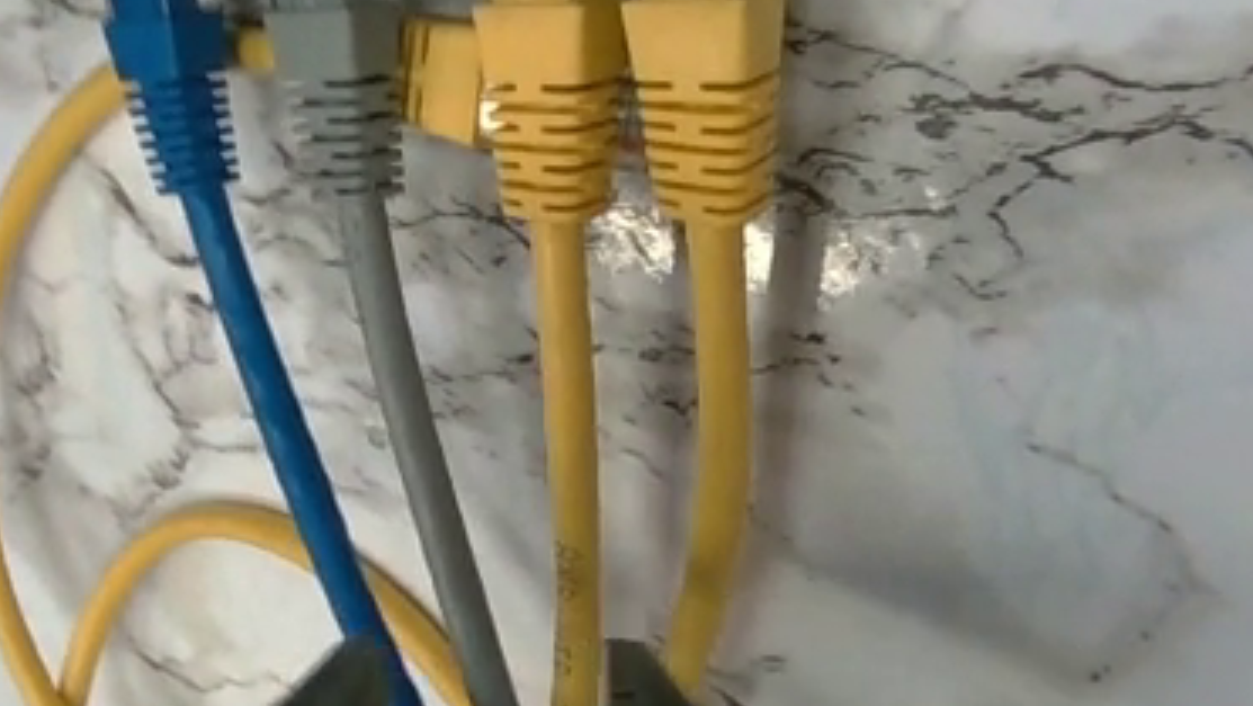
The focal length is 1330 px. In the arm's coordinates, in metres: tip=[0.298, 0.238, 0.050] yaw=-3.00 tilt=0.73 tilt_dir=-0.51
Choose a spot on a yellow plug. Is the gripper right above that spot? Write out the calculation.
Yellow plug: at (707, 15)
Where the gripper would land: (586, 598)
Gap right in the picture ≈ 0.016 m
Gap up in the picture ≈ 0.069 m
Picture right, in the arm's axes = (cos(yaw), sin(yaw)) = (cos(-3.00), sin(-3.00)) = (-0.990, -0.141)
Picture up, in the arm's axes = (-sin(yaw), cos(yaw)) = (0.141, -0.990)
Move = gap right × picture right + gap up × picture up = 0.016 × (-0.990, -0.141) + 0.069 × (0.141, -0.990) = (-0.006, -0.071) m
New position = tip + move = (0.298, 0.238) + (-0.006, -0.071) = (0.292, 0.167) m
Length of the move = √((-0.006)² + (-0.071)²) = 0.071 m
Lined up (within 0.02 m)? 0.071 ≥ 0.02, so no
